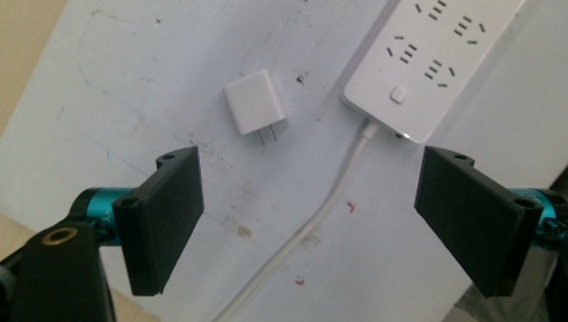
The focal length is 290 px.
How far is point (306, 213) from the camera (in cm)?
29.9
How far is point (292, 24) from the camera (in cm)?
28.1
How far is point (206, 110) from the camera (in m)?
0.296
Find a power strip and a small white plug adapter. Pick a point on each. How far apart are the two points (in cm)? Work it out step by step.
Power strip: pixel (438, 36), depth ≈ 24.4 cm
Small white plug adapter: pixel (255, 106), depth ≈ 26.4 cm
Offset in the image plane ≈ 16.7 cm
Depth offset = 26.4 - 24.4 = 2.0 cm
Total distance = sqrt(offset in the image plane^2 + depth offset^2) = sqrt(16.7^2 + 2.0^2) = 16.8 cm
